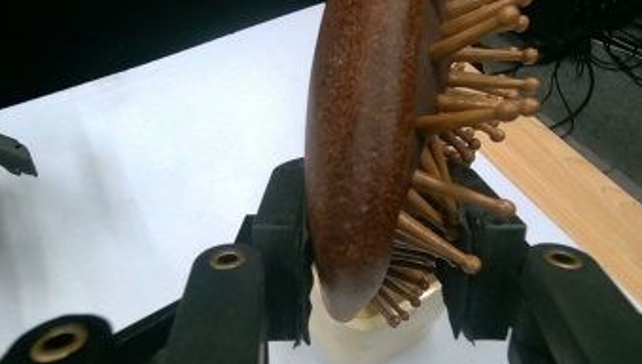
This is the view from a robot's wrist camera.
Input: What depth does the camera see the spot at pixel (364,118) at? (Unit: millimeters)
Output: Roughly 65 mm from the viewpoint.
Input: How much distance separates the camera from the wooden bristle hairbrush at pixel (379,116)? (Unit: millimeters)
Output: Its depth is about 64 mm.
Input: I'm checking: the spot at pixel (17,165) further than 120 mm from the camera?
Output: yep
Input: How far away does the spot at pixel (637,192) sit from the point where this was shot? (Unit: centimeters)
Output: 118.2 cm.
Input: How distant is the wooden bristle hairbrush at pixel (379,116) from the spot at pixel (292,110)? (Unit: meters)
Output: Best guess: 0.348 m.
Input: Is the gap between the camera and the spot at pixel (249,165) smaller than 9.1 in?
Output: nope
